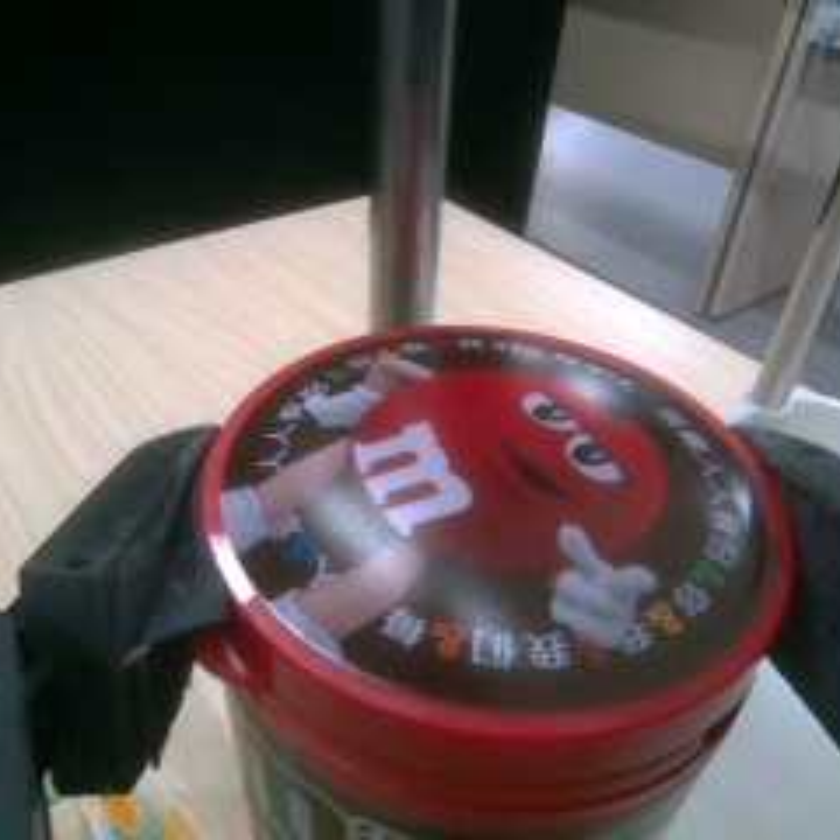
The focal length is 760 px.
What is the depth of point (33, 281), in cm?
45.7
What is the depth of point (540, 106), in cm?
119.7
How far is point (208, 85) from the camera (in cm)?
80.6
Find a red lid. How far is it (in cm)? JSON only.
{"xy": [484, 509], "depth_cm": 7.6}
